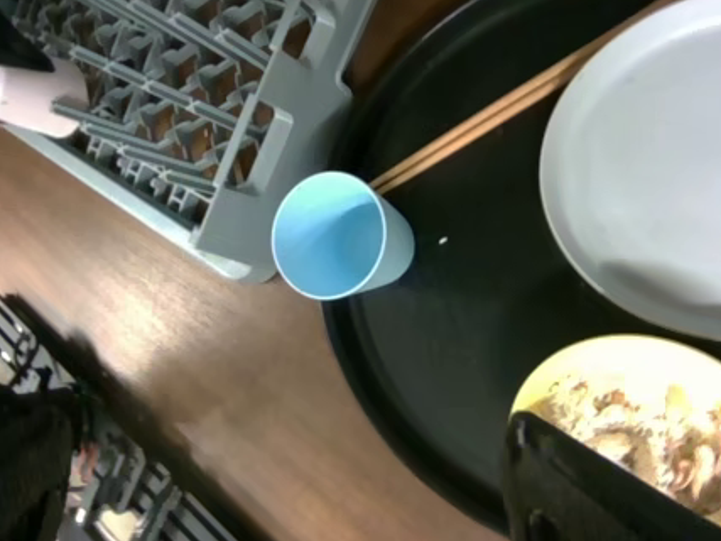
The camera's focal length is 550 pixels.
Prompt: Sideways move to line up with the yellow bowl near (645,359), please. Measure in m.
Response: right: 0.193m

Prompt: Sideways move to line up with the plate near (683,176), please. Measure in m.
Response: right: 0.228m

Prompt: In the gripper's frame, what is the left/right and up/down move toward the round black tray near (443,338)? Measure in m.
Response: right: 0.109m, then down: 0.148m

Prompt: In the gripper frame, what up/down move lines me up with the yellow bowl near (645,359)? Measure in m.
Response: down: 0.109m

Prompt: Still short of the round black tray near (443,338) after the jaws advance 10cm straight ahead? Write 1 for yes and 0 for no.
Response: 1

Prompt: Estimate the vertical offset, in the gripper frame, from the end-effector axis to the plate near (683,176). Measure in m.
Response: down: 0.027m

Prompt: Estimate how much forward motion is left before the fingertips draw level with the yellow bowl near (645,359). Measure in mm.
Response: 167mm

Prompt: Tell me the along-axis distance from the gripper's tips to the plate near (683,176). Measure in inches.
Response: 8.9in

